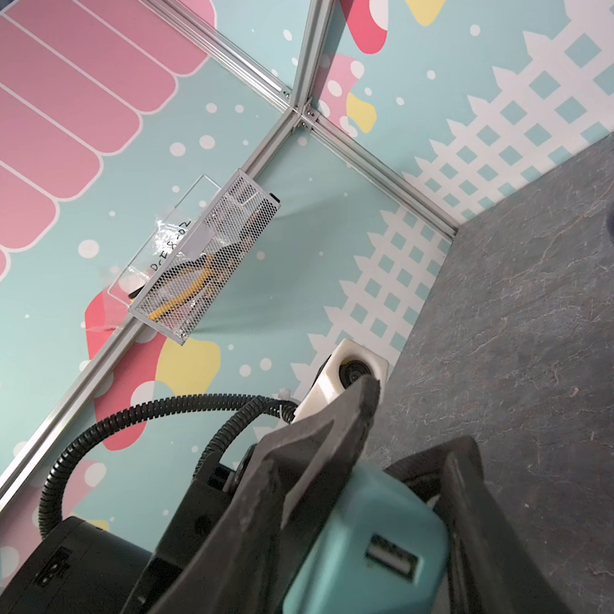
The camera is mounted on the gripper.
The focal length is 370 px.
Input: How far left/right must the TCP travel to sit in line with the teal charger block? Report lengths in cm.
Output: Right by 0.3 cm
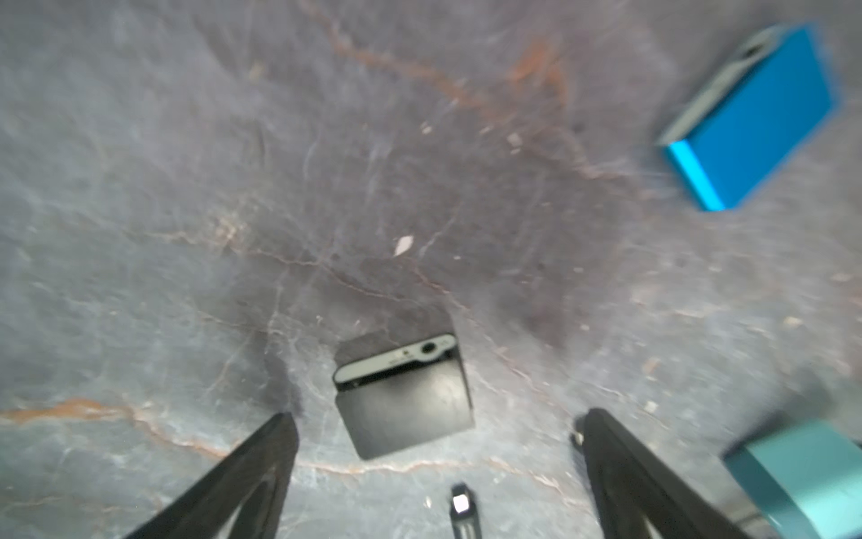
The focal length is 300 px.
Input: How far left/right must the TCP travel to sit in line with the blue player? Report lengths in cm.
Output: Right by 8.8 cm
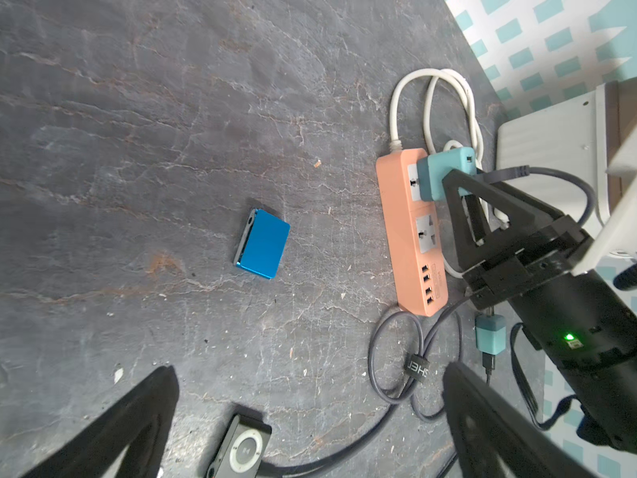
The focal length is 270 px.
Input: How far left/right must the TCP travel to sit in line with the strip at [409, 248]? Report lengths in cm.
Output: Right by 10.0 cm
